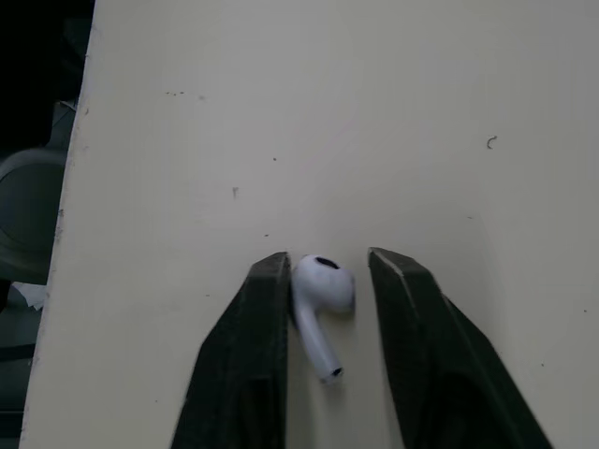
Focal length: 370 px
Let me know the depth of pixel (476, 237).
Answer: about 10.6 cm
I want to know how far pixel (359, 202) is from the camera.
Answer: about 10.7 cm
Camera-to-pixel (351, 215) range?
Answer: about 10.6 cm
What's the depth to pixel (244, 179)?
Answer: about 10.9 cm
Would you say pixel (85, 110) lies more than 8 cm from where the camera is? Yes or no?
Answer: yes
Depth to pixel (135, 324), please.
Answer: about 10.0 cm
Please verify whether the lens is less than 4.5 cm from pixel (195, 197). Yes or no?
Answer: no
